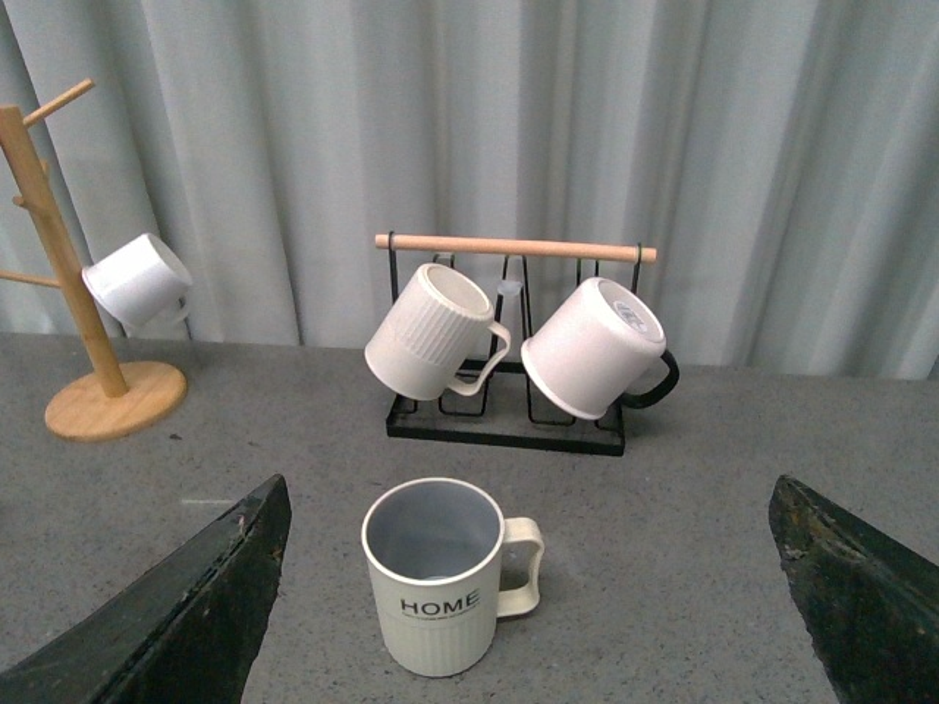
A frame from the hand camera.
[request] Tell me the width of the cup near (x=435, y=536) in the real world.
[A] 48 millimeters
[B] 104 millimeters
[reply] [B] 104 millimeters
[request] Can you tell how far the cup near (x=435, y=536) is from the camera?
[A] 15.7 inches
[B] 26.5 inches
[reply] [A] 15.7 inches
